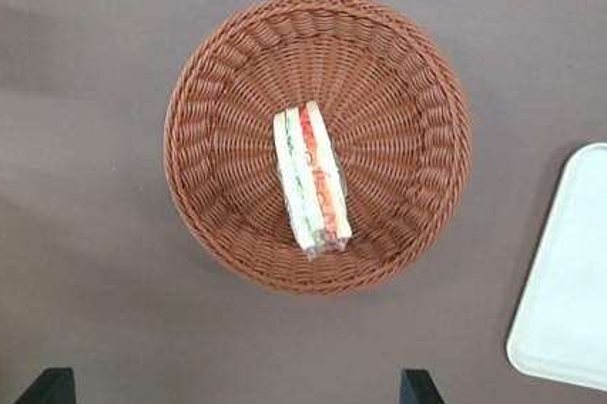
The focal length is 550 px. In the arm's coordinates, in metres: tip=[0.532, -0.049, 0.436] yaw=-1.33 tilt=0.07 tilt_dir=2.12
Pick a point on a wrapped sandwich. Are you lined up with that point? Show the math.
Wrapped sandwich: pixel (311, 178)
Where the gripper would land: (291, 187)
Gap right in the image: about 0.019 m
Gap up in the image: about 0.009 m
Image right, in the arm's axes = (cos(yaw), sin(yaw)) = (cos(-1.33), sin(-1.33)) = (0.238, -0.971)
Image up, in the arm's axes = (-sin(yaw), cos(yaw)) = (0.971, 0.238)
Move = gap right * image right + gap up * image up = 0.019 * (0.238, -0.971) + 0.009 * (0.971, 0.238) = (0.013, -0.016) m
New position = tip + move = (0.532, -0.049) + (0.013, -0.016) = (0.545, -0.065) m
Distance to move = sqrt(0.013^2 + (-0.016)^2) = 0.021 m
Lined up (within 0.02 m)? 0.021 >= 0.02, so no
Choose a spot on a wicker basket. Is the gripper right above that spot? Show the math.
Wicker basket: pixel (406, 123)
Where the gripper would land: (291, 187)
Gap right in the image: about 0.114 m
Gap up in the image: about 0.054 m
Image right, in the arm's axes = (cos(yaw), sin(yaw)) = (cos(-1.33), sin(-1.33)) = (0.238, -0.971)
Image up, in the arm's axes = (-sin(yaw), cos(yaw)) = (0.971, 0.238)
Move = gap right * image right + gap up * image up = 0.114 * (0.238, -0.971) + 0.054 * (0.971, 0.238) = (0.080, -0.098) m
New position = tip + move = (0.532, -0.049) + (0.080, -0.098) = (0.612, -0.147) m
Distance to move = sqrt(0.080^2 + (-0.098)^2) = 0.127 m
Lined up (within 0.02 m)? 0.127 >= 0.02, so no
